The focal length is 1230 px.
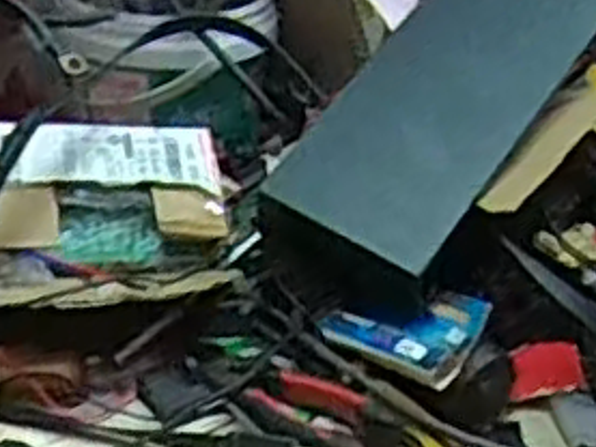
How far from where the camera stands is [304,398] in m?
0.65

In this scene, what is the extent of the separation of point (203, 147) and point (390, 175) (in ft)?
0.37

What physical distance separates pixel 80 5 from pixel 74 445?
30.6 cm

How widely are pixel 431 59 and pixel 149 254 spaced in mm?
202

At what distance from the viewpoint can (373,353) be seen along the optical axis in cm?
63.5

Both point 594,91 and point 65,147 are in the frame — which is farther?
point 594,91

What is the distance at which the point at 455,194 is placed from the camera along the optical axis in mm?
671

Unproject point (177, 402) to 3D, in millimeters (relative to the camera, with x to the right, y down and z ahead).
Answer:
(-63, 94, 655)

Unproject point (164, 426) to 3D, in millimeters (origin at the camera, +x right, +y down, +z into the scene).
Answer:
(-68, 104, 642)

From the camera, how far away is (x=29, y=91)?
0.84 metres

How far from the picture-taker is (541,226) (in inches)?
27.56

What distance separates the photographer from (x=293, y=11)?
2.672 ft

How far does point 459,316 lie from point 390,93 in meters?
0.15

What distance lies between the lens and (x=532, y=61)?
0.73 meters

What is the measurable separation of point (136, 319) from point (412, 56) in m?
0.22

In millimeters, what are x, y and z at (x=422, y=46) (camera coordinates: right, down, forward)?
(75, -107, 735)

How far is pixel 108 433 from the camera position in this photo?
64.2 cm

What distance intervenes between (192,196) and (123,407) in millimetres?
127

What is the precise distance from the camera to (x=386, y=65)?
72.5 centimetres
